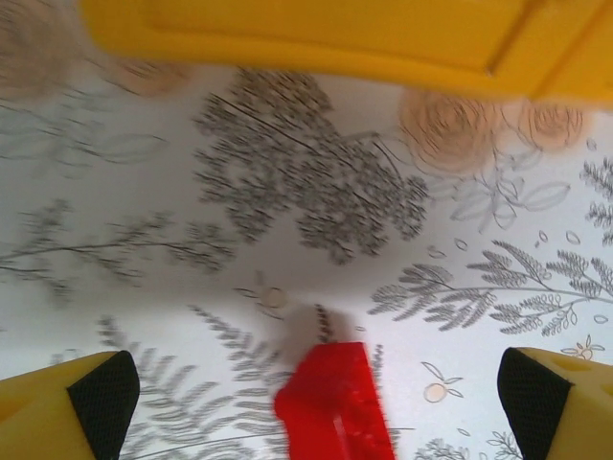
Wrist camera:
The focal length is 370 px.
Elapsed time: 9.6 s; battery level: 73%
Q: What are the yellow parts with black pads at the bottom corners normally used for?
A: Gripping and holding objects
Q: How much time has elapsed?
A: The elapsed time is 9.6 s.
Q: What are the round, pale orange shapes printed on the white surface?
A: Flowers that look like roses
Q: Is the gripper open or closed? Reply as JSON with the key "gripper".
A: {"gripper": "open"}
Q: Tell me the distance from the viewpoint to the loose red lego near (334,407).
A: approximately 4.2 inches
